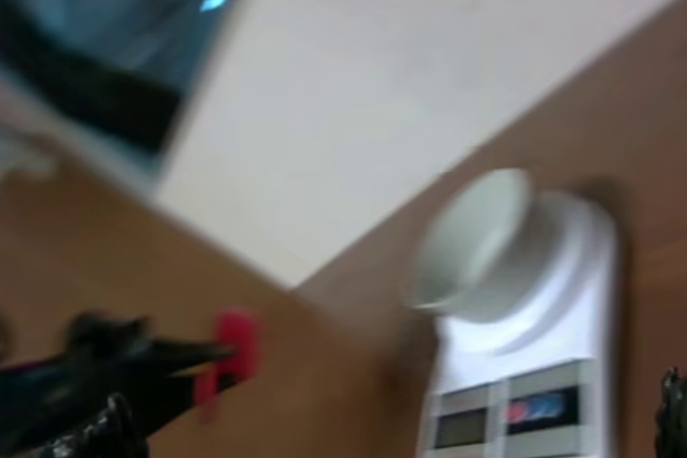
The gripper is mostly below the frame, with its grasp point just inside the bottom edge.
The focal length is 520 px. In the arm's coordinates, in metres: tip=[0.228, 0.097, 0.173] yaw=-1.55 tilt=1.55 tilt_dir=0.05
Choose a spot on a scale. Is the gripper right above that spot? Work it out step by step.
Scale: pixel (517, 407)
Going straight down, the gripper lands: below the image
Error right in the image ~ -0.073 m
Error up in the image ~ 0.182 m
Image right, in the arm's axes = (cos(yaw), sin(yaw)) = (cos(-1.55), sin(-1.55)) = (0.021, -1.000)
Image up, in the arm's axes = (-sin(yaw), cos(yaw)) = (1.000, 0.021)
Move = error right * image right + error up * image up = -0.073 * (0.021, -1.000) + 0.182 * (1.000, 0.021) = (0.180, 0.077) m
Target = tip + move = (0.228, 0.097) + (0.180, 0.077) = (0.408, 0.174) m
Length of the move = sqrt(0.180**2 + 0.077**2) = 0.196 m
Lined up (within 0.02 m)? 0.196 >= 0.02, so no
